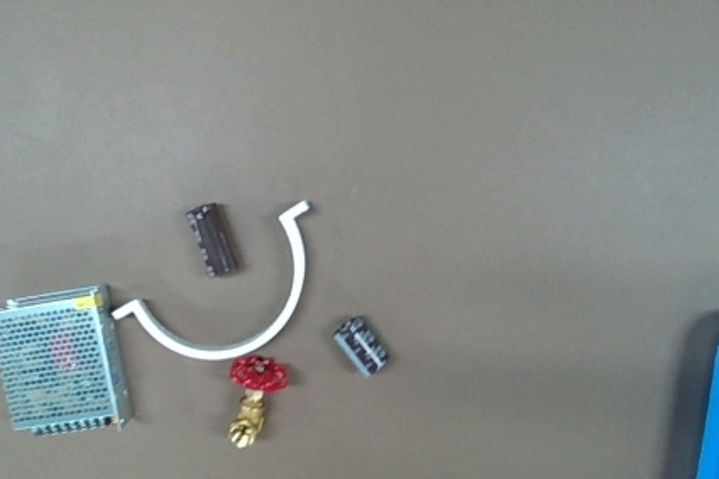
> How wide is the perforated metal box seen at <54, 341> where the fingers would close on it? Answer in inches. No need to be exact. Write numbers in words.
Four inches
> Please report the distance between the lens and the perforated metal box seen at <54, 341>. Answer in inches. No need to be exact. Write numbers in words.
Twenty-three inches
